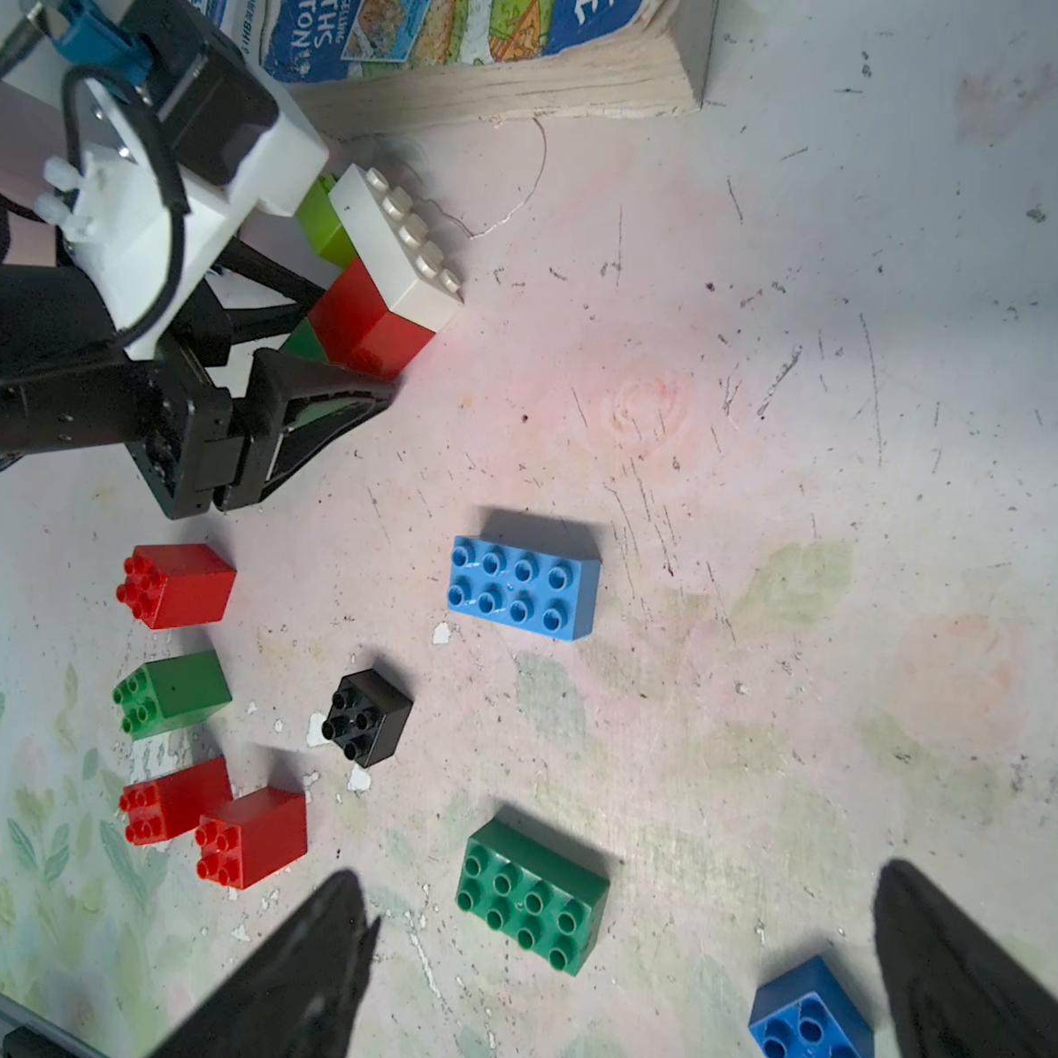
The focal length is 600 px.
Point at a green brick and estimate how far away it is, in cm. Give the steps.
Position in the image: (524, 890)
Endpoints: (464, 860), (597, 933)
Apparent size = √((597 - 464)² + (933 - 860)²) = 152 px
Physical size ≈ 6.5 cm
Depth = focal length · physical size / apparent size = 600 · 6.5 / 152 = 25.7 cm
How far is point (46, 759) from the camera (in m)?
0.45
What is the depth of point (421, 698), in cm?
30.4
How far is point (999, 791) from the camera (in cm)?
20.6
